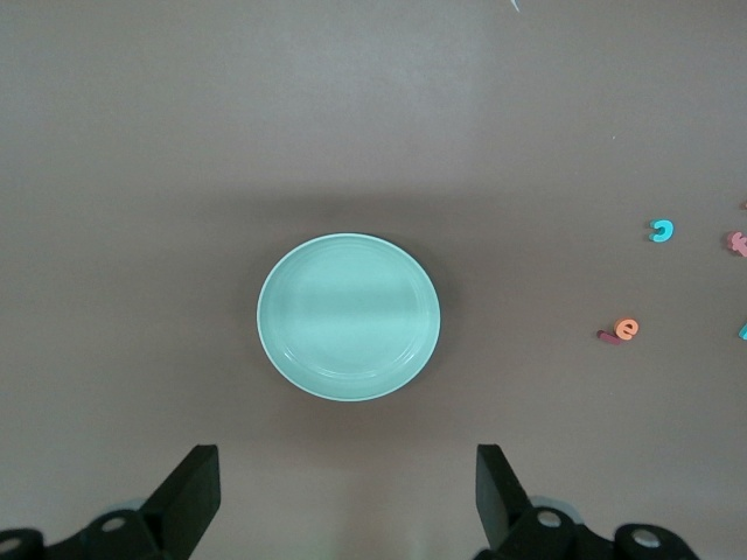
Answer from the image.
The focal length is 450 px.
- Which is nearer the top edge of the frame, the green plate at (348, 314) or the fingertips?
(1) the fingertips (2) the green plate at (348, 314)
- 2
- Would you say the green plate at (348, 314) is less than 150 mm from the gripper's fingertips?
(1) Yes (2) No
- 2
